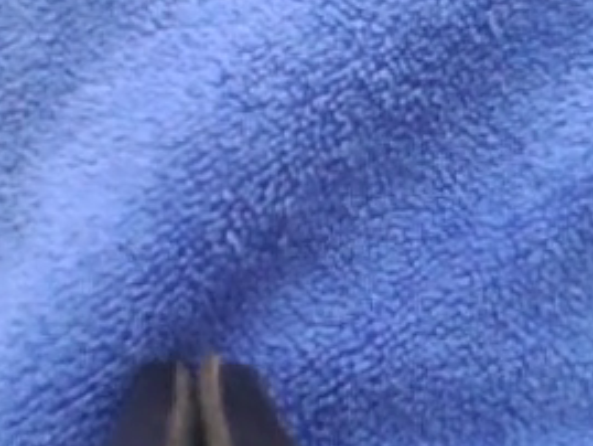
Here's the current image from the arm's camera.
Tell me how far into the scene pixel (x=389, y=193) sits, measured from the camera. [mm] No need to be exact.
129 mm.
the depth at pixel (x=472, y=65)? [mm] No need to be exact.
130 mm.
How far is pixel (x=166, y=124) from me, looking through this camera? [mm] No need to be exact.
126 mm.
